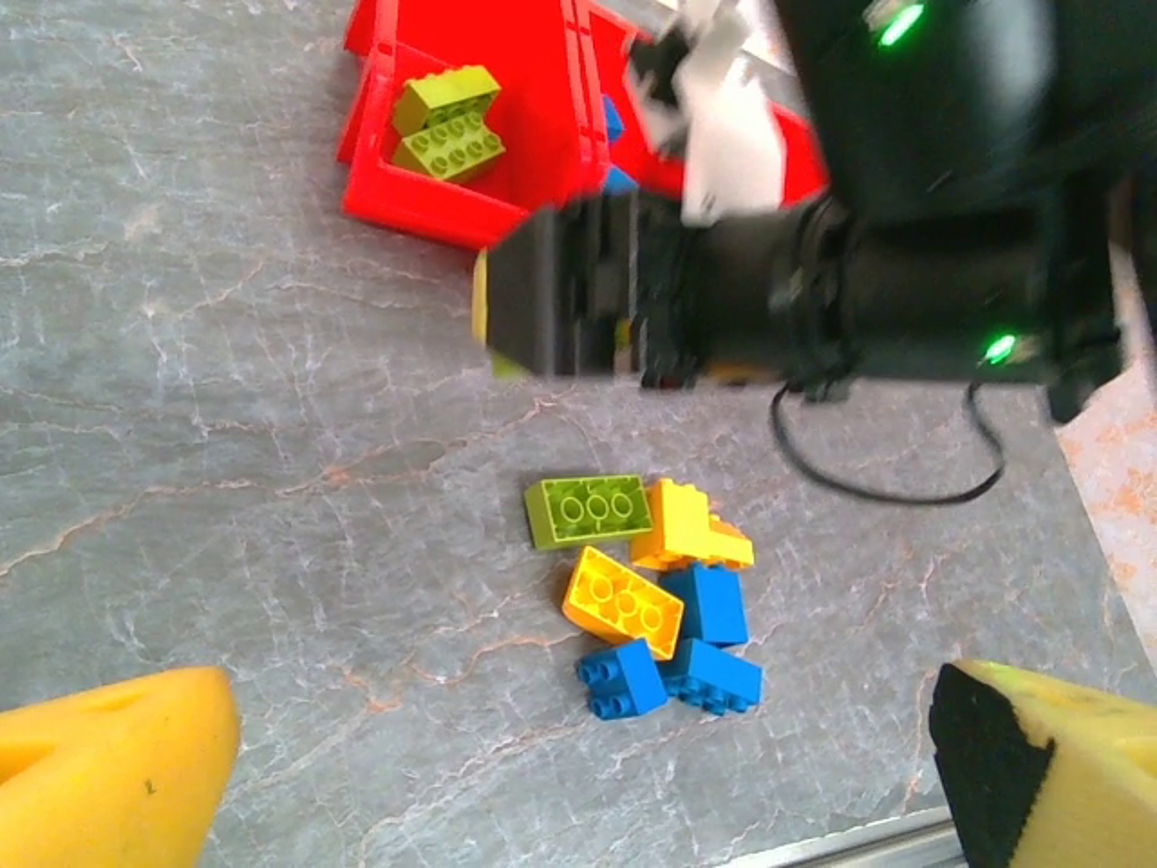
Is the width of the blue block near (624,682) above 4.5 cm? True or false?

false

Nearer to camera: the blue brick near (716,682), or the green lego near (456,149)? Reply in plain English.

The blue brick.

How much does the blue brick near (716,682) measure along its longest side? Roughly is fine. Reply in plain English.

Around 5 cm long.

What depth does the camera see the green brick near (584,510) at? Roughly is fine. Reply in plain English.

The depth is 37 cm.

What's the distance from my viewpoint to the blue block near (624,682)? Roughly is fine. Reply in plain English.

Maybe 32 cm.

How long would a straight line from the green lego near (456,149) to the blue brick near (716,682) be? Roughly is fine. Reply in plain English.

approx 33 cm

